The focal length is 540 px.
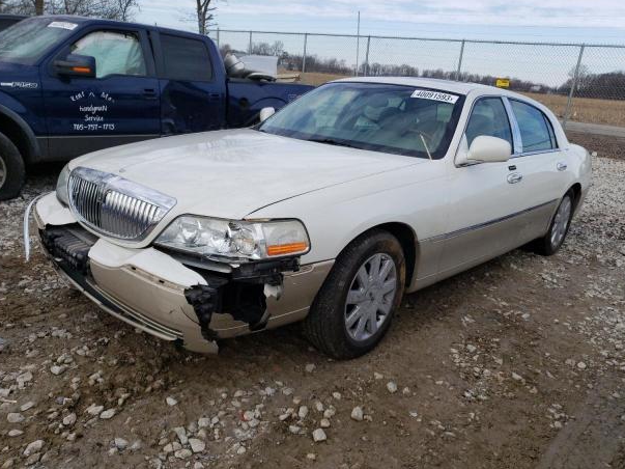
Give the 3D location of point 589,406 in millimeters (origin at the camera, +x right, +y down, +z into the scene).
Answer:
(1535, 952, 2998)

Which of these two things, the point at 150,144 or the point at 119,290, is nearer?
the point at 119,290

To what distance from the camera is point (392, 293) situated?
10.7ft

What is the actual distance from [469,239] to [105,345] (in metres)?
2.40

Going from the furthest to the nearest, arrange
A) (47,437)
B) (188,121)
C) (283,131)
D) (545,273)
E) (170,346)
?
(188,121), (545,273), (283,131), (170,346), (47,437)

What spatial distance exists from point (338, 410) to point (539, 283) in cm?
278

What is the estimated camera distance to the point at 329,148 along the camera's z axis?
353 cm

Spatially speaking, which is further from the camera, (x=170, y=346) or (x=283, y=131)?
(x=283, y=131)

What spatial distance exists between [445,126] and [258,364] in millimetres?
1994

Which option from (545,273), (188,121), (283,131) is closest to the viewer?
(283,131)

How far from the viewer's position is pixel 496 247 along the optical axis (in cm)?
419

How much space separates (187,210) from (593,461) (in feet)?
7.38

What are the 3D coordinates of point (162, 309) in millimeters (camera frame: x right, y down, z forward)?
(-680, 340, 2470)

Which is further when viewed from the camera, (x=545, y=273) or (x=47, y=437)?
(x=545, y=273)

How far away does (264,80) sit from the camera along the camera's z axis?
7.19m

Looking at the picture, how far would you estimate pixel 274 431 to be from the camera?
2.56 metres

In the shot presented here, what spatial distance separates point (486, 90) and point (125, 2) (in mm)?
19898

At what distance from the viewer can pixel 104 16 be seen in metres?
18.8

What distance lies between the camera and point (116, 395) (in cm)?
268

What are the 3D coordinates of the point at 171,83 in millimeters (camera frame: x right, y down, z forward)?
(-1608, -1720, 6245)

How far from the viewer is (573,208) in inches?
222

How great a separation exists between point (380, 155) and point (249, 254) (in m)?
1.35

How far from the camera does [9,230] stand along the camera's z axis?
479 cm
